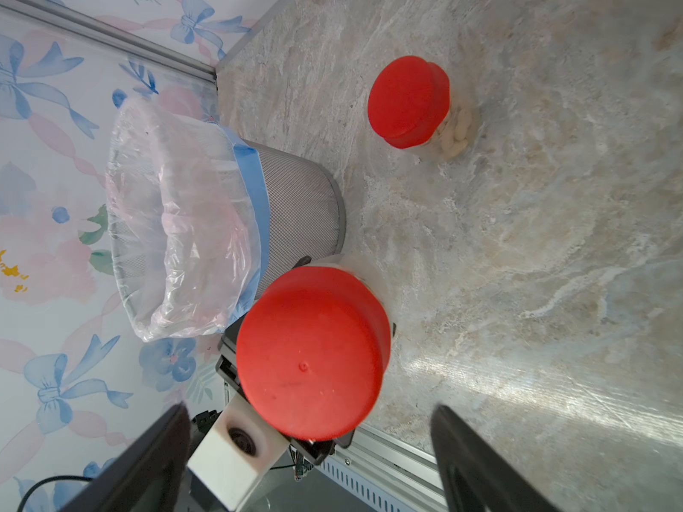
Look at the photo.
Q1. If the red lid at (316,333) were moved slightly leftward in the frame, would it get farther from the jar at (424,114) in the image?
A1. yes

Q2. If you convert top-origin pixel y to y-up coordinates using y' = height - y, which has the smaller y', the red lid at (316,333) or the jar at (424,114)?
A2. the red lid

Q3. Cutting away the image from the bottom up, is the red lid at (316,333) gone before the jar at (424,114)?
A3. yes

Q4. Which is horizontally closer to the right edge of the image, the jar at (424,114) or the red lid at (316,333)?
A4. the jar

